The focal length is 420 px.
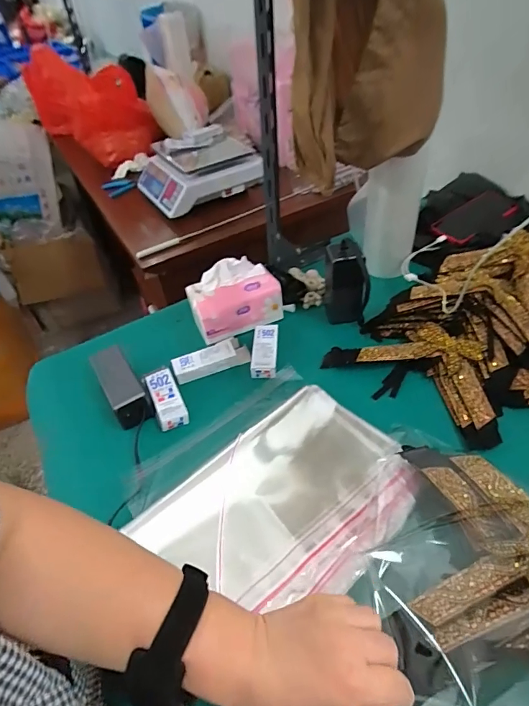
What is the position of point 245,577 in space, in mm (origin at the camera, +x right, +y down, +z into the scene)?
(-20, 235, 437)

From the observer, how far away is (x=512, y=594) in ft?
1.129

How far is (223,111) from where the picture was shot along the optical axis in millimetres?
1612

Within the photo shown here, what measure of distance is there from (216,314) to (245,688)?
0.512 m

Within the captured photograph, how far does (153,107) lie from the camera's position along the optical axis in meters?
1.501

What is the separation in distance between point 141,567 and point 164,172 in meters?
1.118

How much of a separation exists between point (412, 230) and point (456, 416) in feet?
1.174

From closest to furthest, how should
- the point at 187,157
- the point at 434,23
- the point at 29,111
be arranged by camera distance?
the point at 434,23, the point at 187,157, the point at 29,111

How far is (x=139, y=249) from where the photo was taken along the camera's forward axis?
1000 mm

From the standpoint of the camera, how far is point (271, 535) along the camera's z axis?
0.471m

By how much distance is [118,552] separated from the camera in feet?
0.975

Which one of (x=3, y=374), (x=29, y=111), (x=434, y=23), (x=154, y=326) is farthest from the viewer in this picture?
(x=29, y=111)

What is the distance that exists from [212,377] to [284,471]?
20.9cm

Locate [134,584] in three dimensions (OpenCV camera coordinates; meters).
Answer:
(-0.089, 0.159, 0.288)

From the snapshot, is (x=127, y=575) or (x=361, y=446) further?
(x=361, y=446)

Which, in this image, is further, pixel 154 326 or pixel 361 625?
pixel 154 326

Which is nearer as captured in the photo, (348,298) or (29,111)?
(348,298)

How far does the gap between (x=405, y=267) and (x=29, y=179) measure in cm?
180.7

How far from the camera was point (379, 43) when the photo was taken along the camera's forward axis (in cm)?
47.9

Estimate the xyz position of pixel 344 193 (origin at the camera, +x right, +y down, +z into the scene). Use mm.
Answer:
(225, -448, 1172)

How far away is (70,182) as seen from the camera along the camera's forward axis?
196.8 centimetres

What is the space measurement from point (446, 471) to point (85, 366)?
0.574 metres

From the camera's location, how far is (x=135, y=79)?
1.494 m
